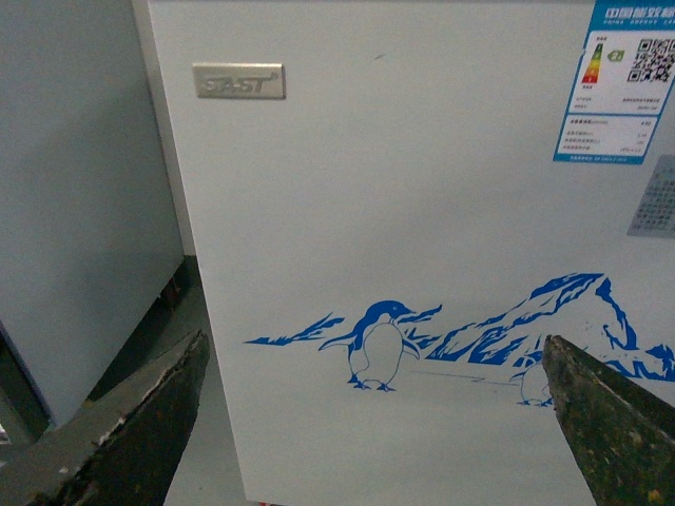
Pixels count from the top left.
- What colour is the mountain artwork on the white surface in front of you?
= Blue
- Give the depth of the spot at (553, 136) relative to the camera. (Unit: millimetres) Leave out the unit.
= 308
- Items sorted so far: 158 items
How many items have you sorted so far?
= 158 items
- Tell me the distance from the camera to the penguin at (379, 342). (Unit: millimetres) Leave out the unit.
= 433
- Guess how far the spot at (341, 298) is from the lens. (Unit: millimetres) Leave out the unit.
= 410
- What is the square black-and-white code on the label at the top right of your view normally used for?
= It is scanned with a phone or other reader to bring up information.
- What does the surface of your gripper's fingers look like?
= They are dark with a rough, speckled, stone-like texture.
